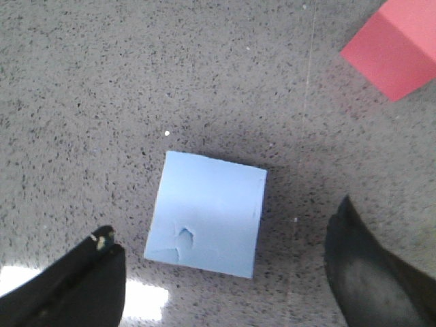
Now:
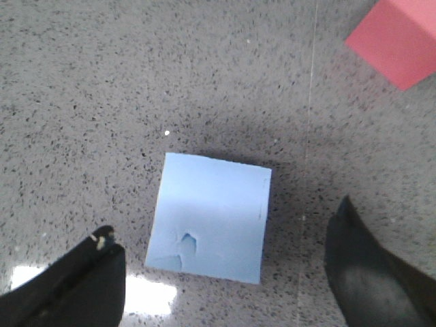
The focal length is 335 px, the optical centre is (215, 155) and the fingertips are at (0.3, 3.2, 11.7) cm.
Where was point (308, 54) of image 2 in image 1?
[304, 64]
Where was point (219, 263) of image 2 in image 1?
[214, 257]
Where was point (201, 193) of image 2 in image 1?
[199, 191]
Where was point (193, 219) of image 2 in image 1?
[190, 214]
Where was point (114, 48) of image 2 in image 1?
[119, 49]
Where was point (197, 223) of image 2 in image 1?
[194, 219]
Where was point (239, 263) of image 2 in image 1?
[234, 258]
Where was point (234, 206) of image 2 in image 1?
[229, 204]
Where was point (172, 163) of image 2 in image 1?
[172, 161]
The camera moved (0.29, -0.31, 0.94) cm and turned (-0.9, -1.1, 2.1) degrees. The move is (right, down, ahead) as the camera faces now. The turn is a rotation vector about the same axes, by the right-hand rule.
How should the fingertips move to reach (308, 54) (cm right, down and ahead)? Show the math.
Same point in image 1: (304, 64)
Lens distortion: small
With the camera's turn undone = (304, 64) rotated by (0.9, 1.1, -2.1) degrees = (308, 54)
Disparity in x = 308 - 308 = 0 px, too small to triangulate
Estimated depth ≈ 26.9 cm
Right of the camera = (x - centre x) * depth / focal length = (308 - 215) * 26.9 / 335 = 7.5 cm
Down from the camera = (y - centre y) * depth / focal length = (54 - 155) * 26.9 / 335 = -8.1 cm
Offset = (right, down, depth) - fingertips = (7.5, -8.1, 26.9) - (0.3, 3.2, 11.7) = (7.2, -11.3, 15.2) cm
Is that point where the fingertips would close? no
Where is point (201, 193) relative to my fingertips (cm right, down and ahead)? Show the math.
Same point in image 1: (199, 191)
Lens distortion: small
With the camera's turn undone = (199, 191) rotated by (0.9, 1.1, -2.1) degrees = (207, 186)
Disparity in y = 186 - 193 = -7 px, too small to triangulate
Estimated depth ≈ 18.1 cm
Right of the camera = (x - centre x) * depth / focal length = (201 - 215) * 18.1 / 335 = -0.8 cm
Down from the camera = (y - centre y) * depth / focal length = (193 - 155) * 18.1 / 335 = 2.1 cm
Offset = (right, down, depth) - fingertips = (-0.8, 2.1, 18.1) - (0.3, 3.2, 11.7) = (-1.1, -1.1, 6.4) cm
Is that point where the fingertips would close? no
